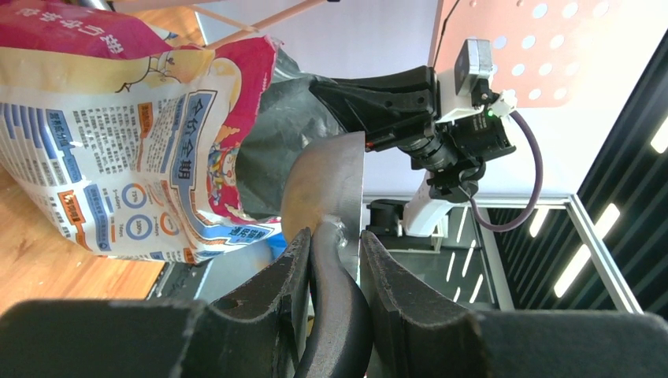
Input: Give me the depth of pixel (x=502, y=272).
Output: 162.9 inches
Input: distance from camera to pixel (x=162, y=110)?
Output: 12.0 inches
Input: What's the depth of pixel (x=102, y=224) in this frame?
Output: 12.8 inches
Input: Give me the range from the camera to pixel (x=187, y=18).
Output: 25.1 inches
Input: How far is pixel (x=324, y=342) from me, looking through this camera?
Output: 3.3 inches
Input: closest to cam between pixel (x=338, y=235) and pixel (x=508, y=112)?
Output: pixel (x=338, y=235)
Input: Find the distance between pixel (x=187, y=18) and pixel (x=102, y=224).
Output: 18.9 inches
Input: Give me the direct distance from pixel (x=338, y=235) to pixel (x=162, y=110).
Output: 9.7 inches
